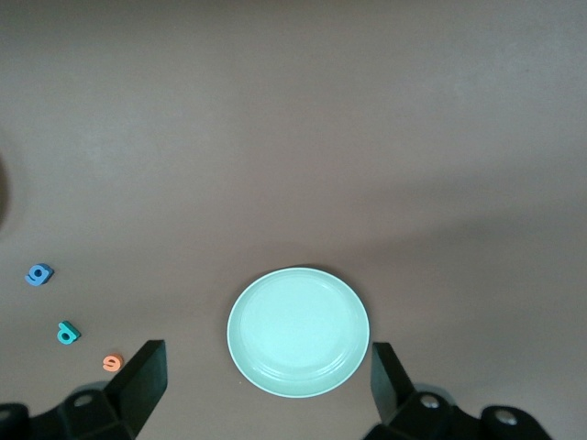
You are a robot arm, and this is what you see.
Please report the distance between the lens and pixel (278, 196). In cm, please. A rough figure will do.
I'd estimate 48 cm.
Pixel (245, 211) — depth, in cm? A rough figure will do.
It's roughly 48 cm from the lens.
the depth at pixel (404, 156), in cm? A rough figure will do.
It's 47 cm away.
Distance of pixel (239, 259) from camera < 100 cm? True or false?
True
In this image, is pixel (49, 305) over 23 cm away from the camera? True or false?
True
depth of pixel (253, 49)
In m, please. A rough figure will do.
The camera is 0.44 m from pixel (253, 49).
